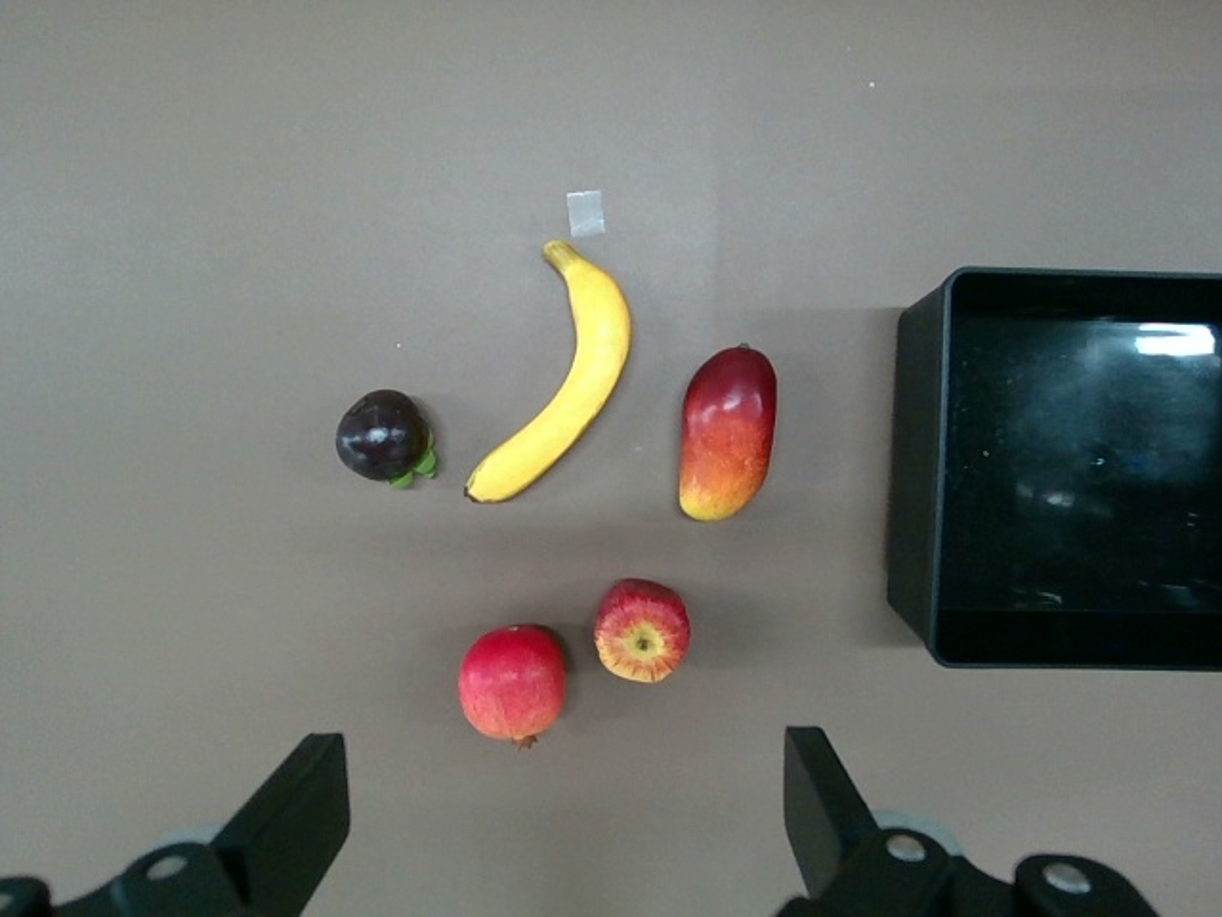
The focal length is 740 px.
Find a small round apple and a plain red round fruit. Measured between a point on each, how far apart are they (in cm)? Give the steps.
Small round apple: at (642, 631), depth ≈ 50.0 cm
Plain red round fruit: at (510, 673), depth ≈ 49.9 cm
Difference across the image ≈ 9.3 cm
Depth difference = 50.0 − 49.9 = 0.1 cm
Straight-line distance = √(difference across the image² + depth difference²) = √(9.3² + 0.1²) = 9.3 cm
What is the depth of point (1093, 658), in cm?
46.3
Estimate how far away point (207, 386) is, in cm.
53.2
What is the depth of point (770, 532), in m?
0.549
